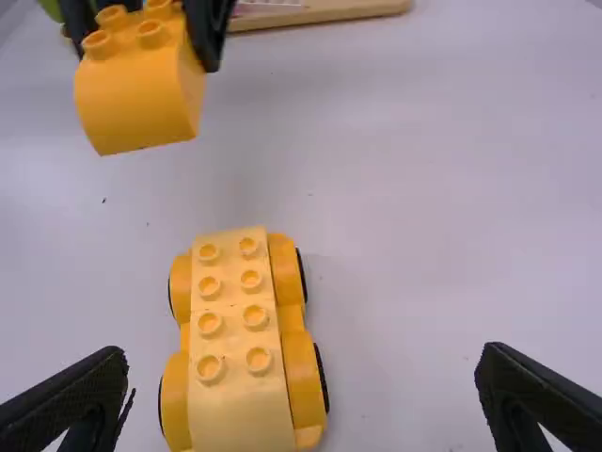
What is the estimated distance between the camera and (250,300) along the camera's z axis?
140 mm

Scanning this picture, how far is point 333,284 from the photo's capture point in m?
0.188

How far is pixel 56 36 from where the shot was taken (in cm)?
40.9

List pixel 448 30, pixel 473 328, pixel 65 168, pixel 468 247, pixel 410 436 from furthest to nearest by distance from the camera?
1. pixel 448 30
2. pixel 65 168
3. pixel 468 247
4. pixel 473 328
5. pixel 410 436

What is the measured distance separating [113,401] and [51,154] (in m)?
0.249

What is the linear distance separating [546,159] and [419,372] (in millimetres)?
173

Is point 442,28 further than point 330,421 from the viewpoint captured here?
Yes

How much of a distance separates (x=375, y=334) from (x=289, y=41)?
31.1 centimetres

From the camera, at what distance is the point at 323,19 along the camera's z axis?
385 mm

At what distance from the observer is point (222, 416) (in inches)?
4.58

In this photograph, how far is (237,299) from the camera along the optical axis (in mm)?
140

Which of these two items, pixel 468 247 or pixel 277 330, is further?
pixel 468 247

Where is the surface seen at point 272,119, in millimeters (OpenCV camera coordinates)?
(-23, -85, 283)

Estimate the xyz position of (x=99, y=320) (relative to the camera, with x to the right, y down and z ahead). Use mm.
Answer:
(-101, 45, 181)

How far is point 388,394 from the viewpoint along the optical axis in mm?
153

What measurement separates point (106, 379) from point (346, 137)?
0.218 metres

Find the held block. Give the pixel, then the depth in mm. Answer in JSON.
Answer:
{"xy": [142, 85], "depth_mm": 103}

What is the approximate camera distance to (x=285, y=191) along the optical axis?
0.761 feet
